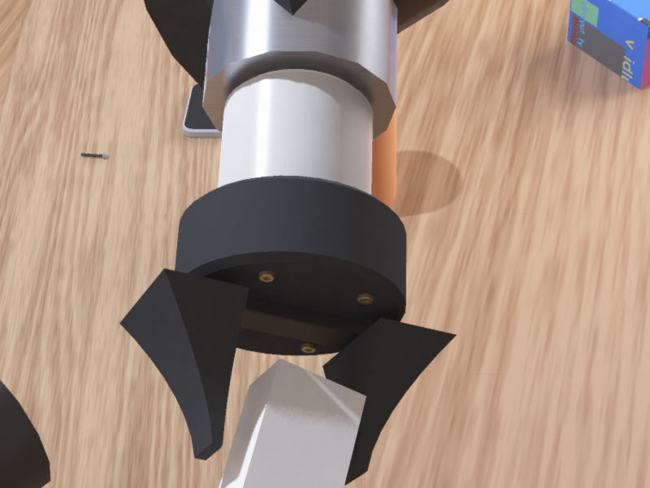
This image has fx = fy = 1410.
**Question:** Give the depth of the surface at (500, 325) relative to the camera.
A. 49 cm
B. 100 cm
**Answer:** B.

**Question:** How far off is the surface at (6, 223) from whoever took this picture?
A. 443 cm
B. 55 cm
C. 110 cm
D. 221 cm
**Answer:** C.

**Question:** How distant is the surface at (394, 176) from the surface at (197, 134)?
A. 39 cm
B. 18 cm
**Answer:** B.

